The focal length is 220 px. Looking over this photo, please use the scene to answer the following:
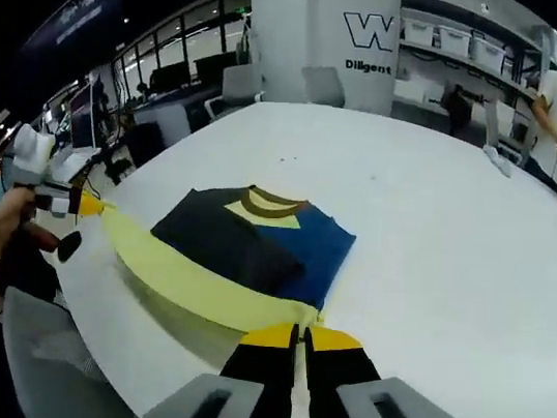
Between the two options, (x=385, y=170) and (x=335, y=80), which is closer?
(x=385, y=170)

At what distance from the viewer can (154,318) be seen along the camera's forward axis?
248 millimetres

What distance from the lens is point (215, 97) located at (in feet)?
6.804

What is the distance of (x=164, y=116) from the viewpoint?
201.7cm

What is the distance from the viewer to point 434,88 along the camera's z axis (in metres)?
1.496

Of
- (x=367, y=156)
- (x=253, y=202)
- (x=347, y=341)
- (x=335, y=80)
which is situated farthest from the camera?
(x=335, y=80)

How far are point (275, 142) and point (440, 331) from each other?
0.620 m

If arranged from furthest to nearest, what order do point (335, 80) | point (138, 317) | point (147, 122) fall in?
point (147, 122), point (335, 80), point (138, 317)

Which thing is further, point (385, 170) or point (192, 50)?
point (192, 50)

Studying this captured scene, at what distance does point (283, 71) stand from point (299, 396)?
2.687 metres

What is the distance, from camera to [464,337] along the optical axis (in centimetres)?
17.3

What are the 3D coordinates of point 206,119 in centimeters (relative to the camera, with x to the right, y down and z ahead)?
(-77.7, -96.4, 211.8)

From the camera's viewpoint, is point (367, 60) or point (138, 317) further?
point (367, 60)

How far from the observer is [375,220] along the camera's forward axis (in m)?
0.360

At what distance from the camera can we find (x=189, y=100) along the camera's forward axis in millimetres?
1889

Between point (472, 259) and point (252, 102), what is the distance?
2243mm

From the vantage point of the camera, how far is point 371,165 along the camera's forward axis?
509mm

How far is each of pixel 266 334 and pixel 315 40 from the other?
2781 mm

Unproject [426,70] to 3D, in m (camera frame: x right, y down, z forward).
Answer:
(1.567, -1.579, 1.637)

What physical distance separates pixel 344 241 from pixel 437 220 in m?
0.211

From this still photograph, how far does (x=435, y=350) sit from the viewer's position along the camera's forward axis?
17.6 cm

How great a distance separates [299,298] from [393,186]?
0.332 m

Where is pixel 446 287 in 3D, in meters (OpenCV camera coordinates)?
(0.250, 0.113, 0.240)
